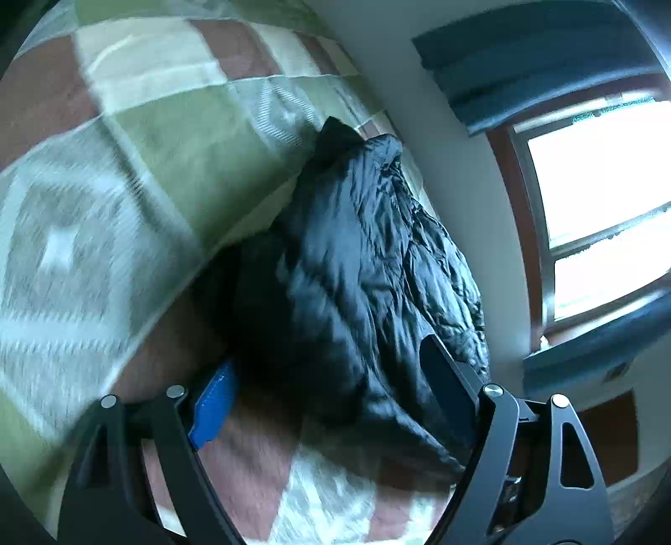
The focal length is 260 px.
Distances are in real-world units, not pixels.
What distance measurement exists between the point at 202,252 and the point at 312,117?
0.669 feet

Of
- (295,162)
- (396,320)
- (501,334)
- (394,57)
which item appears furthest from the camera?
(501,334)

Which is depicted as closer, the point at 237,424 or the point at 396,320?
the point at 237,424

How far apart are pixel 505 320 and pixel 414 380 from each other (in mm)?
1058

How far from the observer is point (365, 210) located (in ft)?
0.485

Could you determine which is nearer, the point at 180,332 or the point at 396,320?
the point at 180,332

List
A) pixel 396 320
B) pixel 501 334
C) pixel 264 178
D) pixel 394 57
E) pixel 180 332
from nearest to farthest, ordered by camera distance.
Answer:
pixel 180 332, pixel 396 320, pixel 264 178, pixel 394 57, pixel 501 334

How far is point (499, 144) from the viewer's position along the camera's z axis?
53.4 cm

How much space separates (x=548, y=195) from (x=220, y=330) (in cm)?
100.4

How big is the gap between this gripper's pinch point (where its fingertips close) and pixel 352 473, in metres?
0.114

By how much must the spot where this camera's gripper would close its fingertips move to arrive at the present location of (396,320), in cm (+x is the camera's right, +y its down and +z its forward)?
(3.3, -0.9, 0.5)

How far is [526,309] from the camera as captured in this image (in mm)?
868

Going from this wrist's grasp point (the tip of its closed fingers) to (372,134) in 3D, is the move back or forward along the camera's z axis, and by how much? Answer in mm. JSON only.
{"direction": "forward", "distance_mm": 250}

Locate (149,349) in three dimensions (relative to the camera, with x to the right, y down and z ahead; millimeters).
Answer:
(-70, 29, 78)

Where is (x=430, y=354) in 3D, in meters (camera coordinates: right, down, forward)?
(0.042, 0.035, 0.104)

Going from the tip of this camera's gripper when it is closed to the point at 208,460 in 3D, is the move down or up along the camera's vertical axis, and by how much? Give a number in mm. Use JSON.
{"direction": "down", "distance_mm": 44}

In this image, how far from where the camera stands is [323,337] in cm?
10.1

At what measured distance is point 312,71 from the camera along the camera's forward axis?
27.2 cm

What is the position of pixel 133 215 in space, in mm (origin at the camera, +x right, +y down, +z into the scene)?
(-84, -24, 84)

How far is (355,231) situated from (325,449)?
0.440 feet

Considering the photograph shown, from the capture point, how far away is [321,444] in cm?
13.8

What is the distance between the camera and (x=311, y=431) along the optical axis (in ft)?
0.444

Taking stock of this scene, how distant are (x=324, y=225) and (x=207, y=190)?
0.218 ft

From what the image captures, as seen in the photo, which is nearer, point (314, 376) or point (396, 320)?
point (314, 376)

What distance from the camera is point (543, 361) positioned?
3.040 feet

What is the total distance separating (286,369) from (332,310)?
3.4cm

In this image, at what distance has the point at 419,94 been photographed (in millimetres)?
504
